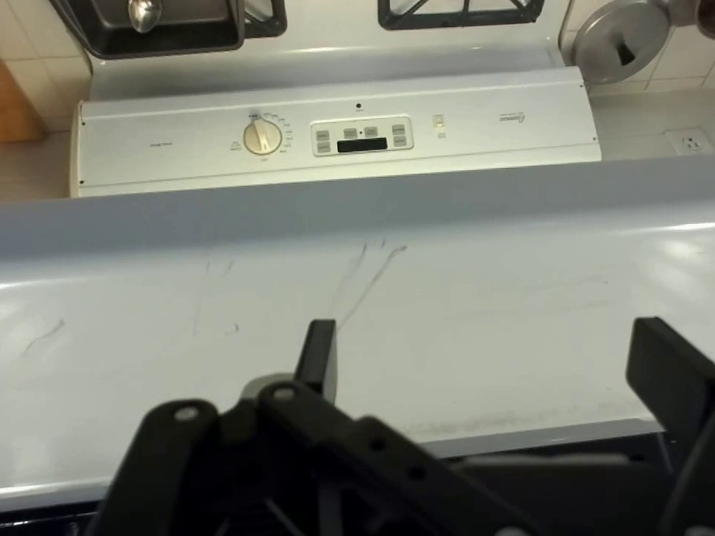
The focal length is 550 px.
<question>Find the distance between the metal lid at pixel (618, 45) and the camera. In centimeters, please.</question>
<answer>90.4 centimeters.</answer>
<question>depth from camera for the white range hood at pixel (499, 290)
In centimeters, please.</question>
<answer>26.0 centimeters.</answer>
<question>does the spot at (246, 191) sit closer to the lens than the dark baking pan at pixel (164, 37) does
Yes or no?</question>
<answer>Yes.</answer>
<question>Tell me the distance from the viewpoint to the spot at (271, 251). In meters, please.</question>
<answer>0.234 meters.</answer>
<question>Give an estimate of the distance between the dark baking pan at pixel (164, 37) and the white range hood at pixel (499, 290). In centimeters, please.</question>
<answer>72.9 centimeters.</answer>
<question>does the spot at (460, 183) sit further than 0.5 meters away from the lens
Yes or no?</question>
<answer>No.</answer>
